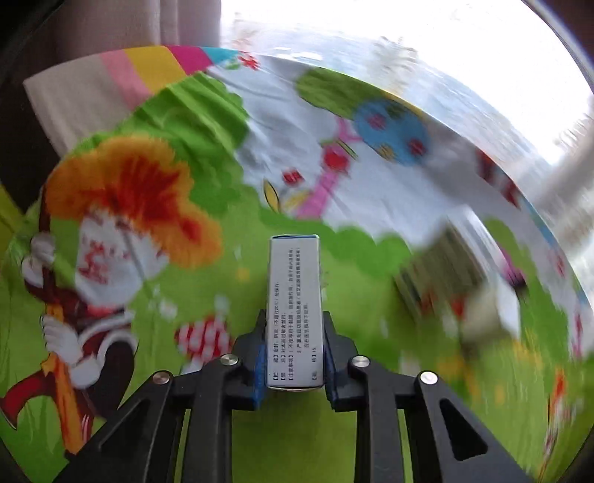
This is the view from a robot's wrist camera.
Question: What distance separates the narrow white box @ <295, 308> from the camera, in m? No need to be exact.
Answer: 0.10

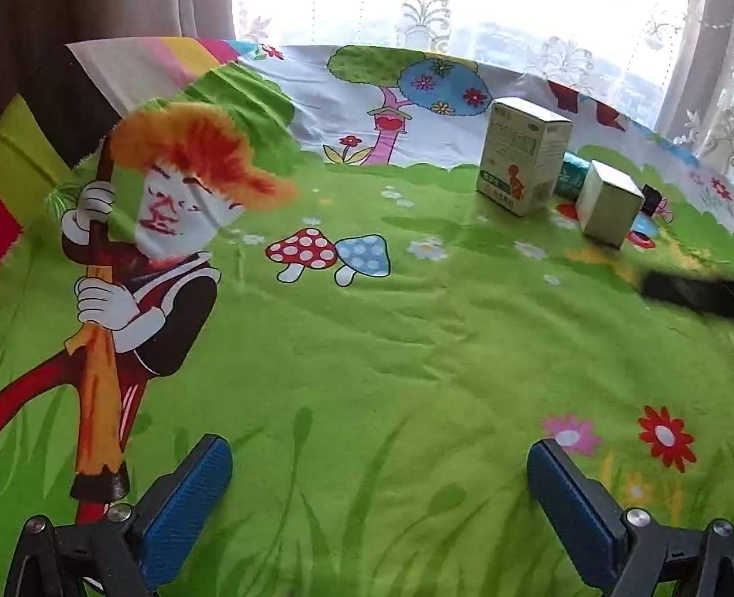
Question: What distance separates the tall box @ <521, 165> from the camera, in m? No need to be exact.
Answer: 0.19

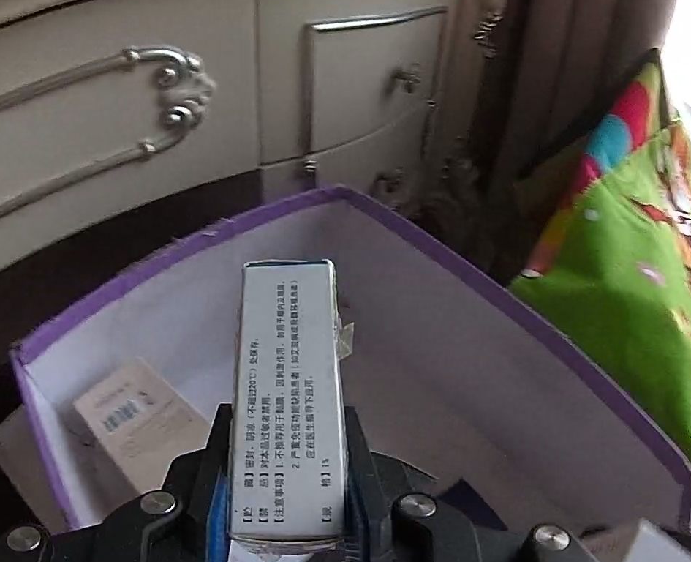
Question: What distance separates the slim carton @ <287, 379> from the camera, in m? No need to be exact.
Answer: 0.10

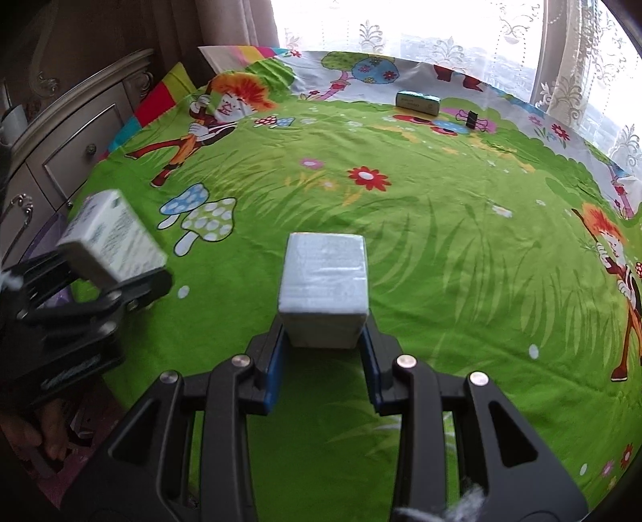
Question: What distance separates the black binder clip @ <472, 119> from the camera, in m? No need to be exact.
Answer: 0.29

